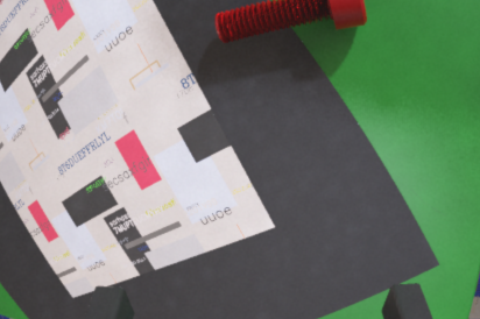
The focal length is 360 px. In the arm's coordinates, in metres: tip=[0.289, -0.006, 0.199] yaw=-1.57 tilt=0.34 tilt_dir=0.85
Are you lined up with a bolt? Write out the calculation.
Bolt: at (297, 11)
Spot straight below the gripper: (308, 175)
Error right in the image ≈ -0.005 m
Error up in the image ≈ 0.084 m
Image right, in the arm's axes = (cos(yaw), sin(yaw)) = (cos(-1.57), sin(-1.57)) = (0.001, -1.000)
Image up, in the arm's axes = (-sin(yaw), cos(yaw)) = (1.000, 0.001)
Move = error right × image right + error up × image up = -0.005 × (0.001, -1.000) + 0.084 × (1.000, 0.001) = (0.084, 0.005) m
Target = tip + move = (0.289, -0.006) + (0.084, 0.005) = (0.373, -0.001) m
Length of the move = √(0.084² + 0.005²) = 0.084 m
Lined up (within 0.02 m)? 0.084 ≥ 0.02, so no
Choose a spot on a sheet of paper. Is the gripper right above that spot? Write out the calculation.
Sheet of paper: at (91, 107)
Spot straight below the gripper: (308, 175)
Error right in the image ≈ -0.138 m
Error up in the image ≈ 0.036 m
Image right, in the arm's axes = (cos(yaw), sin(yaw)) = (cos(-1.57), sin(-1.57)) = (0.001, -1.000)
Image up, in the arm's axes = (-sin(yaw), cos(yaw)) = (1.000, 0.001)
Move = error right × image right + error up × image up = -0.138 × (0.001, -1.000) + 0.036 × (1.000, 0.001) = (0.036, 0.138) m
Target = tip + move = (0.289, -0.006) + (0.036, 0.138) = (0.325, 0.132) m
Length of the move = √(0.036² + 0.138²) = 0.143 m
Lined up (within 0.02 m)? 0.143 ≥ 0.02, so no
